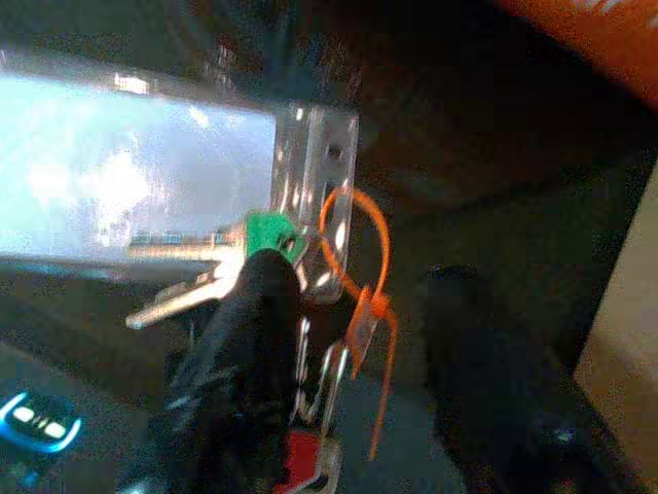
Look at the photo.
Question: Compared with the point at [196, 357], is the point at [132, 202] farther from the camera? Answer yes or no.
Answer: Yes

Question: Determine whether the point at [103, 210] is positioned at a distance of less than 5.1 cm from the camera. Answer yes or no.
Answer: No

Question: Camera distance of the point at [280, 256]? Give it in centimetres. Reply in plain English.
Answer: Somewhere near 10.8 cm.

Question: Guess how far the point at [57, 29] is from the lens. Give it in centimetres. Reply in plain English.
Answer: Its depth is about 13.4 cm.

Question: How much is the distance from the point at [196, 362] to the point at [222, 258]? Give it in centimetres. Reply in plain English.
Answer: Close to 6.5 cm.

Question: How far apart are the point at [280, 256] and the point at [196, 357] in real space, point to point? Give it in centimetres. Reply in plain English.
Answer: About 4.5 cm.

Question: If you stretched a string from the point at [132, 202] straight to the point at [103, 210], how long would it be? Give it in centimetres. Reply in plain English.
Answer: roughly 0.9 cm

